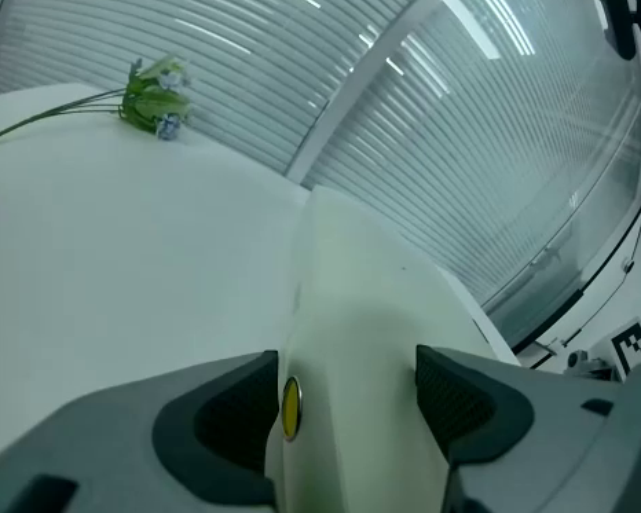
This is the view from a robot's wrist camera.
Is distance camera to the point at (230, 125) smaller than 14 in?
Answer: No.
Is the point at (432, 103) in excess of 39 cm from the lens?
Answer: Yes.
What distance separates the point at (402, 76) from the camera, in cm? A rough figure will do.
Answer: Maybe 45 cm.
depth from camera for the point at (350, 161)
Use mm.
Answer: Its depth is about 618 mm.
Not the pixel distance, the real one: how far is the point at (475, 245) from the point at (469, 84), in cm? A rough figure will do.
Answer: 67 cm
